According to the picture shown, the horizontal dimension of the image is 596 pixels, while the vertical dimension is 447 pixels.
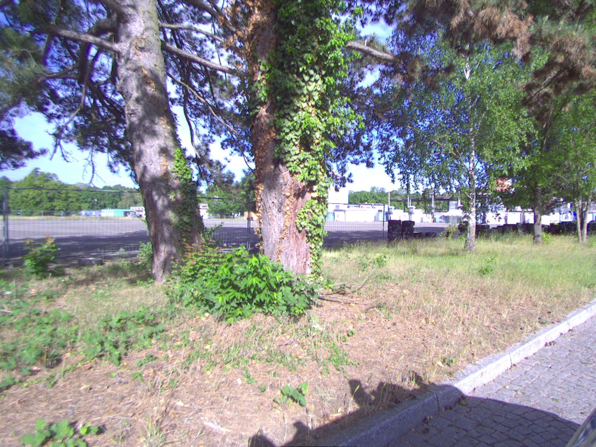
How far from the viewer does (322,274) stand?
673 centimetres

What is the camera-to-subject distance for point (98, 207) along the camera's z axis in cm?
1105

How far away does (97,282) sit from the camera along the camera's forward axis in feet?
22.3

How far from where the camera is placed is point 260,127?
192 inches

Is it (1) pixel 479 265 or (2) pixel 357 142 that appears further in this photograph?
(2) pixel 357 142

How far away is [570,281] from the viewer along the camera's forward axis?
686 cm

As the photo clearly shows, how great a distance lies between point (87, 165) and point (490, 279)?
11194 mm

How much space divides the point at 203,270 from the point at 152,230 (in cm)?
155

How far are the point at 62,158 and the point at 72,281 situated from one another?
4948 millimetres

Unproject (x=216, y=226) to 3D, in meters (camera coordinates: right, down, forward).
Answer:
(-2.37, 0.07, 11.00)

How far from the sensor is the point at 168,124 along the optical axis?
20.2 ft

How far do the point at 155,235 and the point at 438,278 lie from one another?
5021 mm

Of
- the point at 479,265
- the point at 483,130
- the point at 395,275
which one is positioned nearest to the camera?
the point at 395,275

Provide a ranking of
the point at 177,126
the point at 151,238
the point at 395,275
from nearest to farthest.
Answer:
the point at 151,238, the point at 177,126, the point at 395,275

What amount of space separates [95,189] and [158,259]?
21.3 ft

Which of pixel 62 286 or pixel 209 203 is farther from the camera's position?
pixel 209 203

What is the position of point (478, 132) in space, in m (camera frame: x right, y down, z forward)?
(6.39, -3.10, 12.72)

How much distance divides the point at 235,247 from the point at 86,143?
31.8ft

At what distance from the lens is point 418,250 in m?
10.9

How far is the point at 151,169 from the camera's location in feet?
19.1

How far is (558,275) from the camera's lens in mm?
7110

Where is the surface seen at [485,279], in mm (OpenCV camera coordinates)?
(3458, 998, 6651)

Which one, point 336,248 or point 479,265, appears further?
point 336,248
